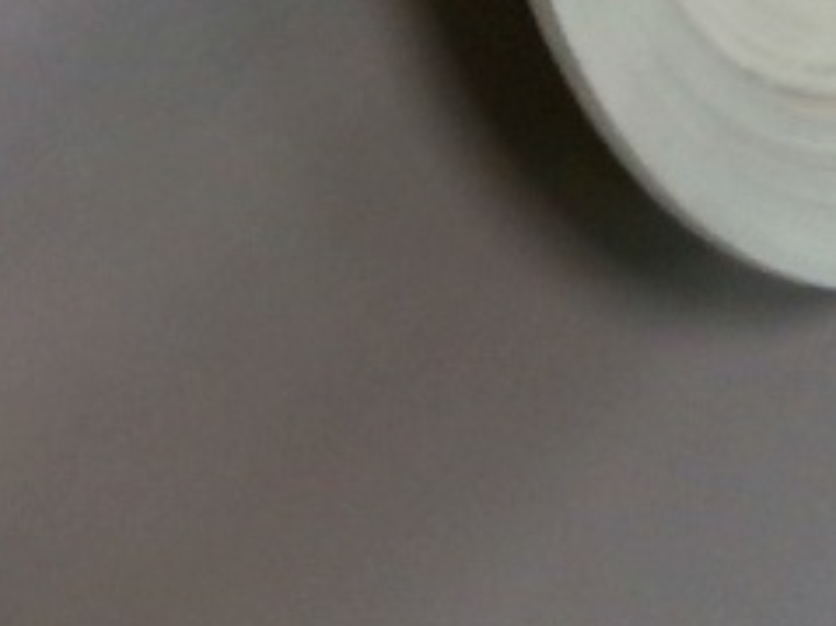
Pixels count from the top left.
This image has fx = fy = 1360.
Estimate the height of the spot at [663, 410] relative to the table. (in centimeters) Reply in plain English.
It's 0 centimeters up.

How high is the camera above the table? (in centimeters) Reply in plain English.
The camera is at 31 centimeters.

